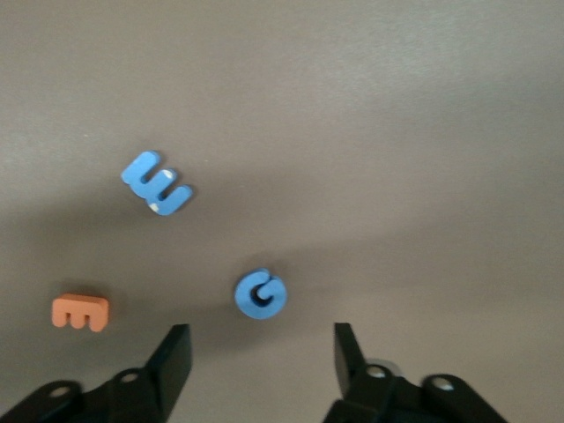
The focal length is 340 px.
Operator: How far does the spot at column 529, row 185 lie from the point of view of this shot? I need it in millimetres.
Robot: Around 215 millimetres
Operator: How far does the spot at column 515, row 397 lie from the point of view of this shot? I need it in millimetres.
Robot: Around 248 millimetres
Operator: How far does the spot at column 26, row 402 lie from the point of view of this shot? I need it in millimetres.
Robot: Around 98 millimetres
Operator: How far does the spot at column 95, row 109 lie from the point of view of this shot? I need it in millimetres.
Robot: Around 198 millimetres
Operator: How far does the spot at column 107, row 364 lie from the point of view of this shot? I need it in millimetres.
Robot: Around 234 millimetres
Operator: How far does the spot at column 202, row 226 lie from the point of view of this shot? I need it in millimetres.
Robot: Around 215 millimetres
